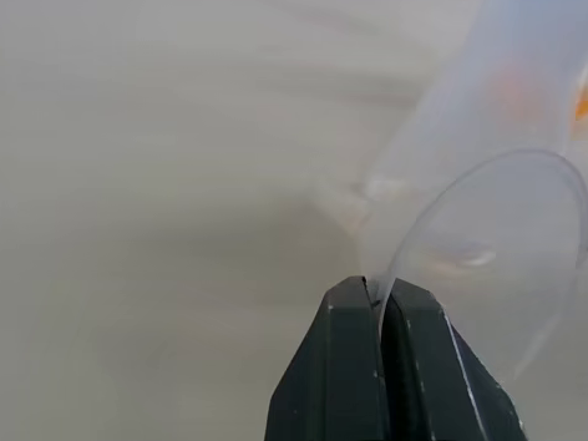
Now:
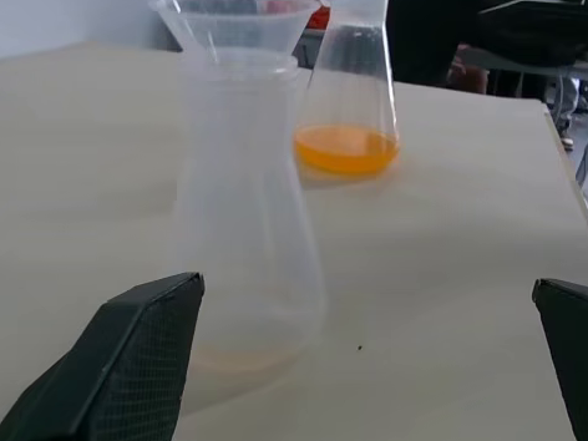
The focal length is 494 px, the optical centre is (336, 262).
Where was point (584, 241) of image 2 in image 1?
out of view
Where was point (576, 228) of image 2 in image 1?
out of view
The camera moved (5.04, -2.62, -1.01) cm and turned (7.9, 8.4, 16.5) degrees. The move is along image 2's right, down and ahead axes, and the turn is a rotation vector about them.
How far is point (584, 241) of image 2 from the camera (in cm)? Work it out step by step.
Match in image 1: out of view, so can't triangulate
Estimated depth ≈ 38.2 cm
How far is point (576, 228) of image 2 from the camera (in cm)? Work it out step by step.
Match in image 1: out of view, so can't triangulate
Estimated depth ≈ 40.0 cm
